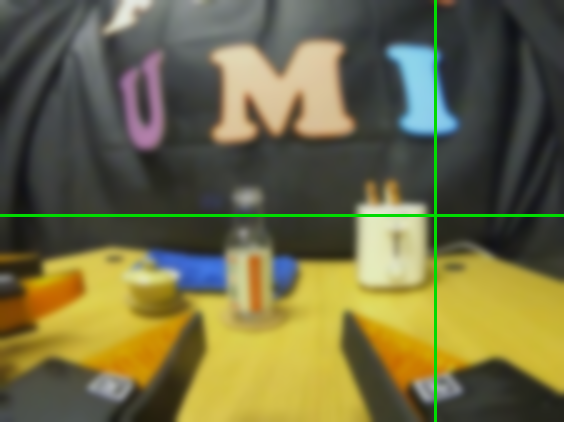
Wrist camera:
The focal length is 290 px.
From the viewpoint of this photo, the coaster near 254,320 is 0.383 m away.
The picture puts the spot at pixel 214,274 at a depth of 0.546 m.
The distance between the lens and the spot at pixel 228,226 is 0.790 m.
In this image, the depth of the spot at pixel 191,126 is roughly 0.760 m.
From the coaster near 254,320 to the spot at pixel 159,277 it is 0.163 m.
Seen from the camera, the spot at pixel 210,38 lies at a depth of 0.717 m.
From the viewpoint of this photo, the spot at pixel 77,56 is 0.663 m away.
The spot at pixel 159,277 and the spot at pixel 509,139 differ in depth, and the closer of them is the spot at pixel 159,277.
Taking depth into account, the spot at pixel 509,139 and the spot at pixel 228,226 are 0.912 m apart.
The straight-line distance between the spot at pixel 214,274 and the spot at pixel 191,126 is 0.498 m.
